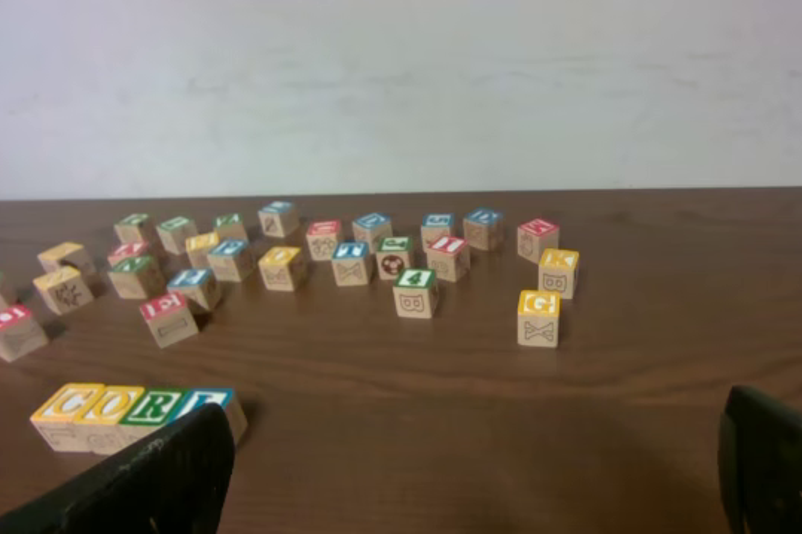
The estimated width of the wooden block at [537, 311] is 3.0 centimeters.
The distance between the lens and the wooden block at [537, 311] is 35.0 centimeters.
